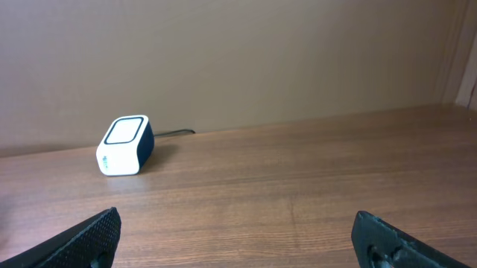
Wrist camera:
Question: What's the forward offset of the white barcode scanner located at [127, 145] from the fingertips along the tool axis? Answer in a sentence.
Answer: Looking down the gripper's axis, the fingertips are behind the white barcode scanner located at [127, 145] by 354 mm.

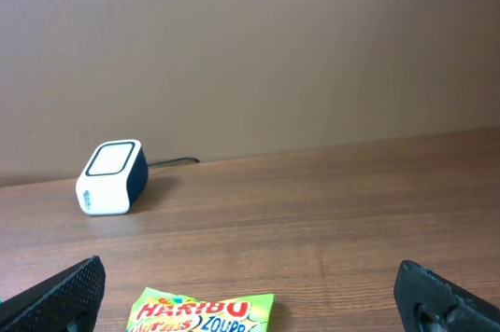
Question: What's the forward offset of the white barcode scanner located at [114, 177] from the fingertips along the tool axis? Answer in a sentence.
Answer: Looking down the gripper's axis, the fingertips are behind the white barcode scanner located at [114, 177] by 355 mm.

